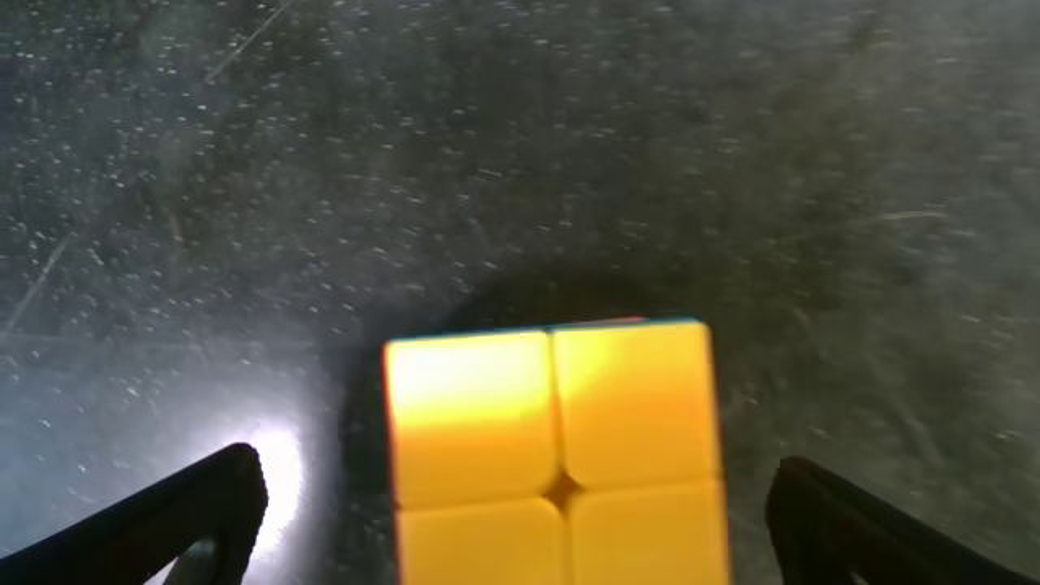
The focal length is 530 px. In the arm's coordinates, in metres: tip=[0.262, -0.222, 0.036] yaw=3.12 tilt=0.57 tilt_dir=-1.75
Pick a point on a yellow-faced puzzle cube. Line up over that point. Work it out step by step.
Yellow-faced puzzle cube: at (553, 439)
Going straight down, the gripper lands at: (518, 461)
Error right in the picture ≈ 0.005 m
Error up in the picture ≈ 0.006 m
Picture right, in the arm's axes = (cos(yaw), sin(yaw)) = (cos(3.12), sin(3.12)) = (-1.000, 0.022)
Picture up, in the arm's axes = (-sin(yaw), cos(yaw)) = (-0.022, -1.000)
Move = error right × picture right + error up × picture up = 0.005 × (-1.000, 0.022) + 0.006 × (-0.022, -1.000) = (-0.005, -0.006) m
New position = tip + move = (0.262, -0.222) + (-0.005, -0.006) = (0.257, -0.228) m
Length of the move = √((-0.005)² + (-0.006)²) = 0.008 m
Lined up before the move (within 0.02 m)? 0.008 < 0.02, so yes
